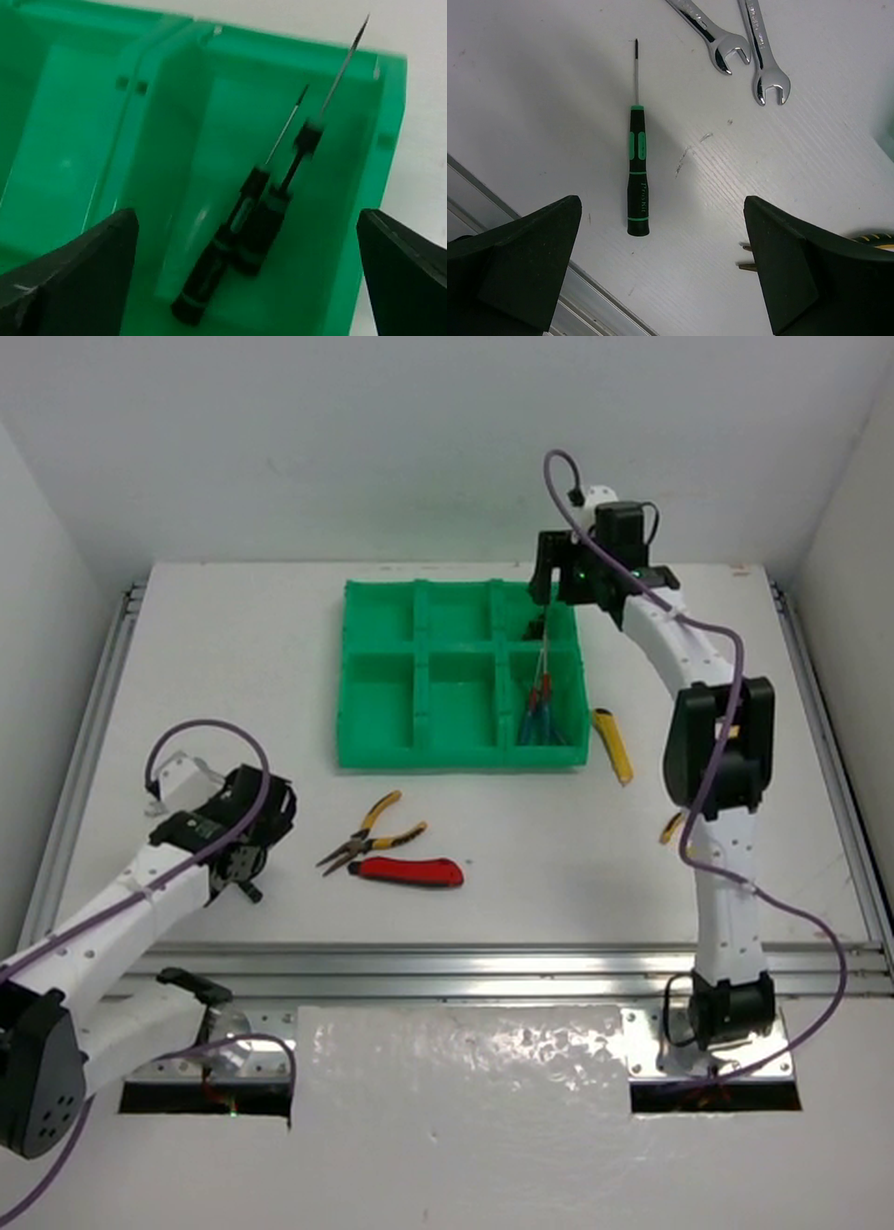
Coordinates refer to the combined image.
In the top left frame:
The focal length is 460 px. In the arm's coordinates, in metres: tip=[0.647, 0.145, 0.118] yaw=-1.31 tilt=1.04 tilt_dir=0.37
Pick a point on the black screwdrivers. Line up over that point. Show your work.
Black screwdrivers: pixel (221, 245)
Spot straight below the gripper: (287, 227)
Offset right in the image ≈ -0.035 m
Offset up in the image ≈ -0.009 m
Image right, in the arm's axes = (cos(yaw), sin(yaw)) = (cos(-1.31), sin(-1.31)) = (0.258, -0.966)
Image up, in the arm's axes = (-sin(yaw), cos(yaw)) = (0.966, 0.258)
Move = offset right × image right + offset up × image up = -0.035 × (0.258, -0.966) + (-0.009) × (0.966, 0.258) = (-0.018, 0.031) m
Target = tip + move = (0.647, 0.145) + (-0.018, 0.031) = (0.629, 0.176) m
Distance to move = √((-0.018)² + 0.031²) = 0.036 m
Lined up before the move (within 0.02 m)? 0.036 ≥ 0.02, so no
